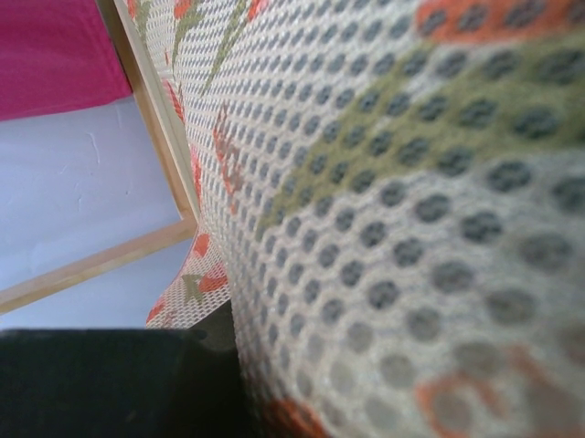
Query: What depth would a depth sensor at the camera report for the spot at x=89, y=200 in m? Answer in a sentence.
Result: From the lens, the spot at x=89, y=200 is about 0.654 m away.
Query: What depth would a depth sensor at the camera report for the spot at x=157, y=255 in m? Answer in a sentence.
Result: From the lens, the spot at x=157, y=255 is about 0.734 m away.
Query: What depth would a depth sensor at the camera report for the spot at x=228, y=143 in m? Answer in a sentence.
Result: From the lens, the spot at x=228, y=143 is about 0.081 m away.
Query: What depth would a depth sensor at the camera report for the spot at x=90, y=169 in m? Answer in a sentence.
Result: From the lens, the spot at x=90, y=169 is about 0.639 m away.
